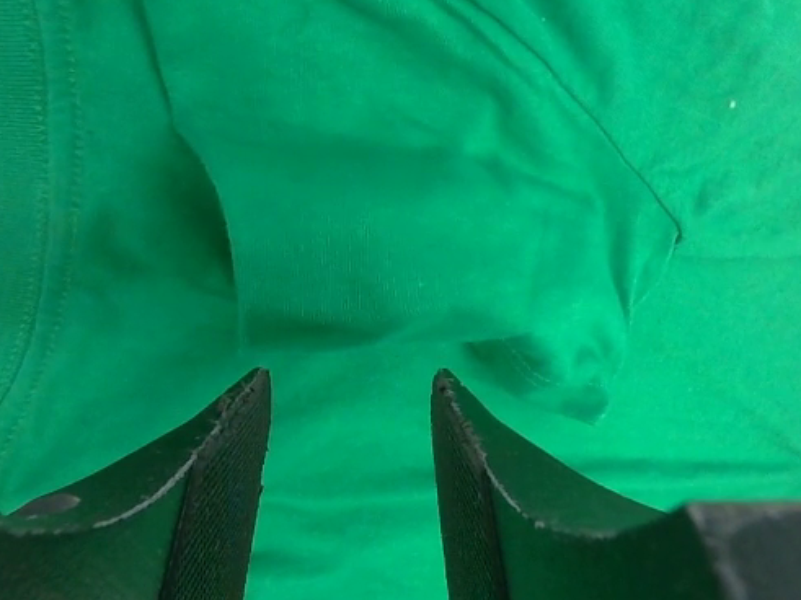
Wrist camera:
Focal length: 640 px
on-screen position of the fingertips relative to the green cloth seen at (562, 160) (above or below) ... below
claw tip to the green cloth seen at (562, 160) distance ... 11.2 cm
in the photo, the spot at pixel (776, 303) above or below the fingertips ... above
